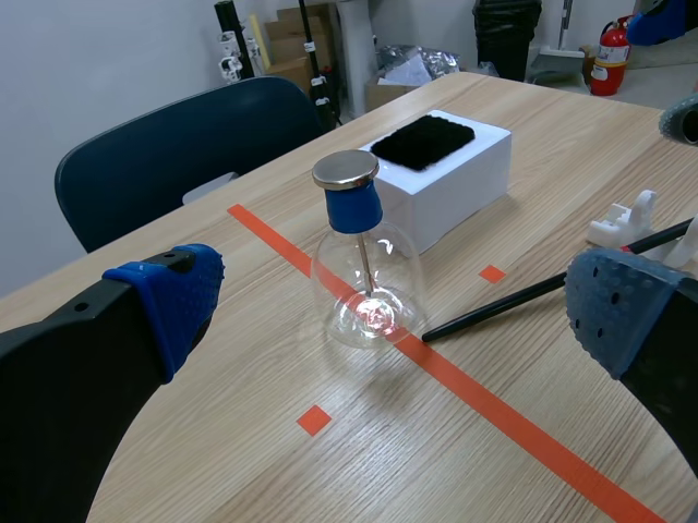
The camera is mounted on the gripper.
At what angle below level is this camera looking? 41 deg
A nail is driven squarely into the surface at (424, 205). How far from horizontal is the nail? 0 deg
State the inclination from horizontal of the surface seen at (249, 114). 63 deg
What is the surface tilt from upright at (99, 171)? 25 deg
